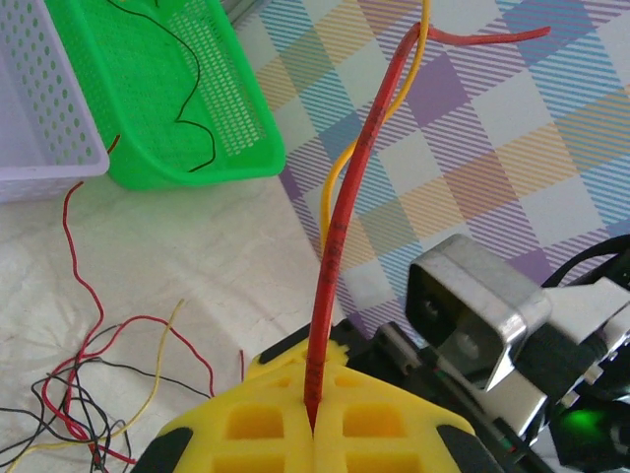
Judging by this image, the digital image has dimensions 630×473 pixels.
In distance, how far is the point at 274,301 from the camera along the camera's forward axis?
1.887ft

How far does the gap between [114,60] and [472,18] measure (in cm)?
52.4

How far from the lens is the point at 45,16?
346mm

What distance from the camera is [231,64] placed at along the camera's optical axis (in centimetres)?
57.6

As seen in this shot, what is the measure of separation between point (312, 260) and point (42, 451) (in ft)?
1.559

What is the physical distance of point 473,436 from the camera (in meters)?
0.061

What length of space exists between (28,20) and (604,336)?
19.54 inches

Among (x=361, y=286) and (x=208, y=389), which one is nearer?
(x=208, y=389)

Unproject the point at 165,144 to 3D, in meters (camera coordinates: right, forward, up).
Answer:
(-0.192, 0.515, 0.125)

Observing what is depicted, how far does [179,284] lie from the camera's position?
0.452 m

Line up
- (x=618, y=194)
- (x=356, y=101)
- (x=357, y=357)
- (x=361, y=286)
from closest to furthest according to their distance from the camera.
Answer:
(x=357, y=357) < (x=618, y=194) < (x=356, y=101) < (x=361, y=286)

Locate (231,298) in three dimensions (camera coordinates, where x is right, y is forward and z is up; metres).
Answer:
(-0.102, 0.509, -0.079)

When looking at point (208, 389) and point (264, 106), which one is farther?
point (264, 106)

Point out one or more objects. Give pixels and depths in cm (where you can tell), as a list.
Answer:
- lilac basket [49, 153]: 37.0 cm
- black cable [199, 70]
- red cable [340, 227]
- green basket [157, 172]: 37.0 cm
- yellow cable [327, 190]

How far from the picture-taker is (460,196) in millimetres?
655

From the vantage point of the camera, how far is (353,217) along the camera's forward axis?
0.751 meters

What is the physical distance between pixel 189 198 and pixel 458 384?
42.9 centimetres

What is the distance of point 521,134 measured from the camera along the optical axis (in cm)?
59.4
